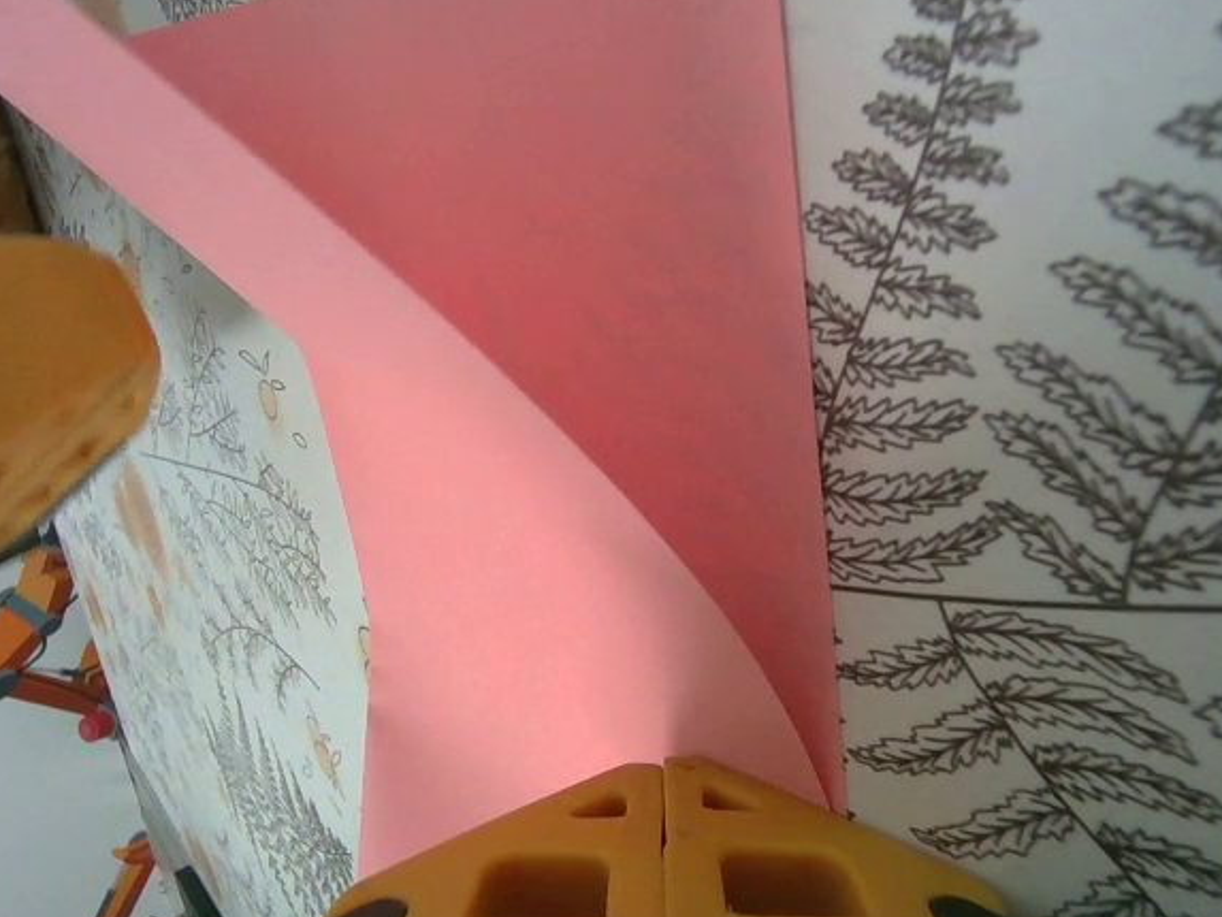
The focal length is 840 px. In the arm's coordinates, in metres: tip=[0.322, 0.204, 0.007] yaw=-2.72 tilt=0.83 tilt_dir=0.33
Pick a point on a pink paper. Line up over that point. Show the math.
Pink paper: at (555, 167)
Spot straight below the gripper: (677, 797)
Error right in the image ≈ -0.015 m
Error up in the image ≈ 0.066 m
Image right, in the arm's axes = (cos(yaw), sin(yaw)) = (cos(-2.72), sin(-2.72)) = (-0.912, -0.409)
Image up, in the arm's axes = (-sin(yaw), cos(yaw)) = (0.409, -0.912)
Move = error right * image right + error up * image up = -0.015 * (-0.912, -0.409) + 0.066 * (0.409, -0.912) = (0.041, -0.054) m
New position = tip + move = (0.322, 0.204) + (0.041, -0.054) = (0.363, 0.150) m
Length of the move = sqrt(0.041^2 + (-0.054)^2) = 0.068 m
Lined up before moving (within 0.02 m)? 0.068 >= 0.02, so no
